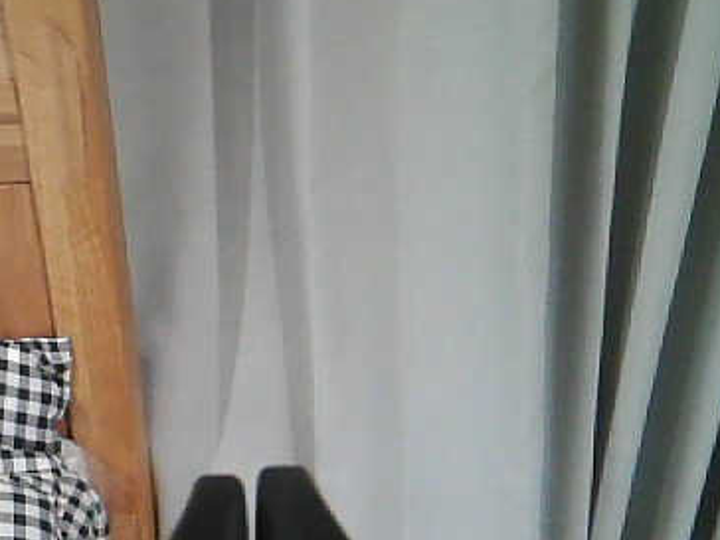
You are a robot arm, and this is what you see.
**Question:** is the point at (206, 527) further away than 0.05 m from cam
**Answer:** yes

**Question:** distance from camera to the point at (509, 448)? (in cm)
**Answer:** The depth is 102.0 cm.

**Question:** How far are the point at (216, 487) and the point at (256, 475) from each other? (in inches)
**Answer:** It comes to 36.0 in.

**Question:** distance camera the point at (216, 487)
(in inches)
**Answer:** The camera is 4.4 in from the point at (216, 487).

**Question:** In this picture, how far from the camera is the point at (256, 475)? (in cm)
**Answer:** 100.2 cm or so.

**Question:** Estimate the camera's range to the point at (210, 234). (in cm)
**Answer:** It's about 96.4 cm away.

